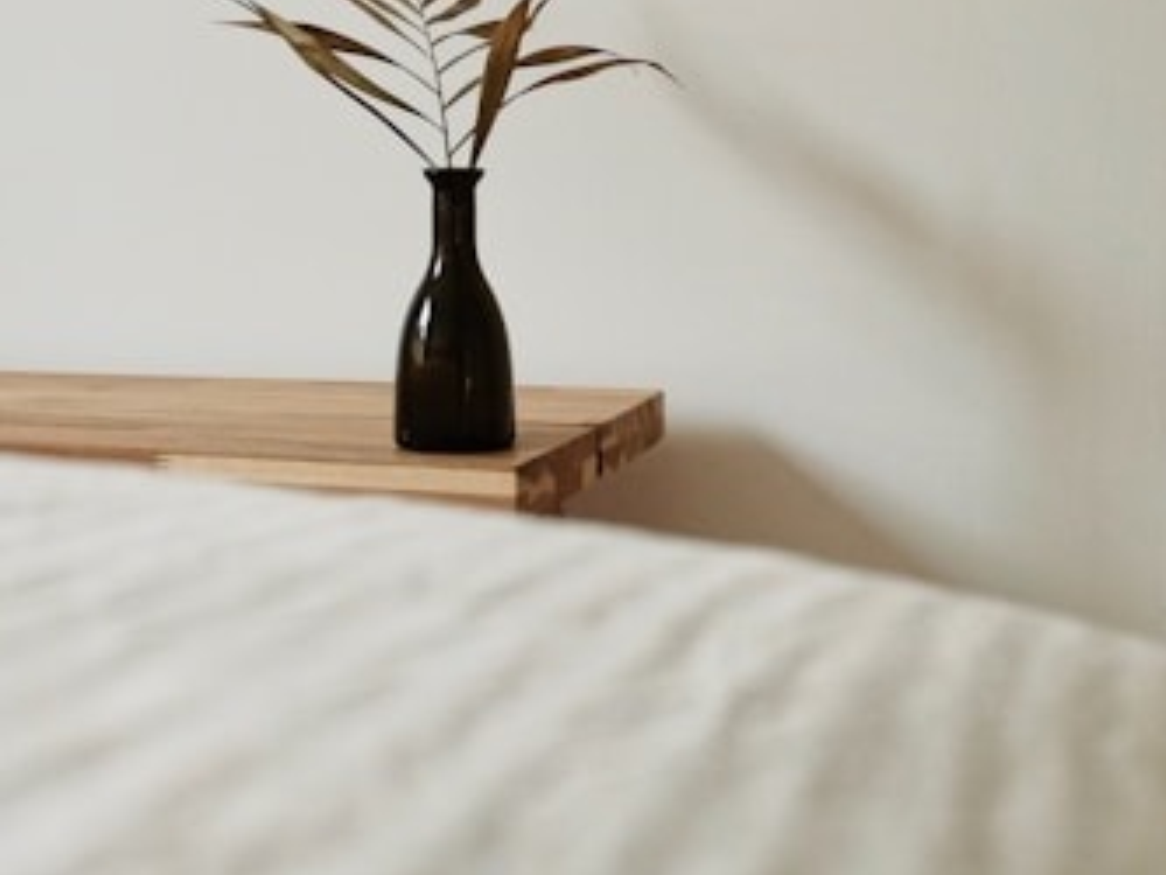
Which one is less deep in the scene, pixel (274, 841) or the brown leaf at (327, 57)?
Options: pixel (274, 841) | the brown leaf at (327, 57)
pixel (274, 841)
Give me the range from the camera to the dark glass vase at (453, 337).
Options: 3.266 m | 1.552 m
1.552 m
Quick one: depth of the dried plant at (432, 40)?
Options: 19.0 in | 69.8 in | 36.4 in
69.8 in
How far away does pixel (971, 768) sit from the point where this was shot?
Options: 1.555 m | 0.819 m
0.819 m
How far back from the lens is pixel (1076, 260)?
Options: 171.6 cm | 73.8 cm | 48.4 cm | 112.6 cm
171.6 cm
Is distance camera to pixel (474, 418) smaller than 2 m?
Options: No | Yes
Yes
